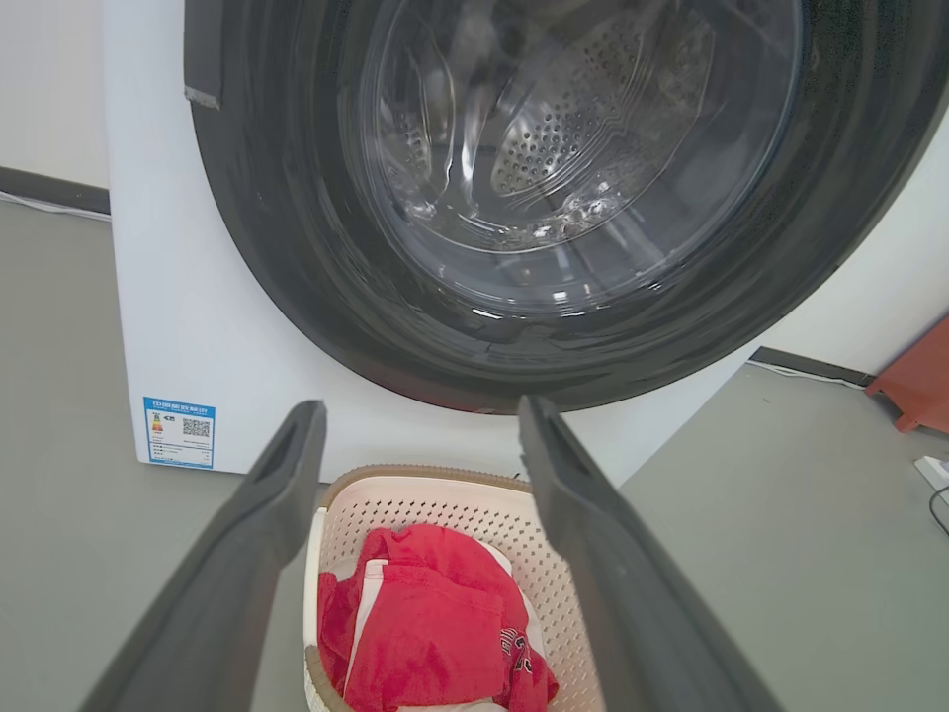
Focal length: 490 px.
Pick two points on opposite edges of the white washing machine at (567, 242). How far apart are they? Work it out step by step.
Real span ≈ 58.4 cm
Edges: (115, 242), (858, 242)
Span in pixels = 858 - 115 = 743 px
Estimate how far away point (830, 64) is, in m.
0.330
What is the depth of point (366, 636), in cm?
43.3
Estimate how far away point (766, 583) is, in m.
0.798
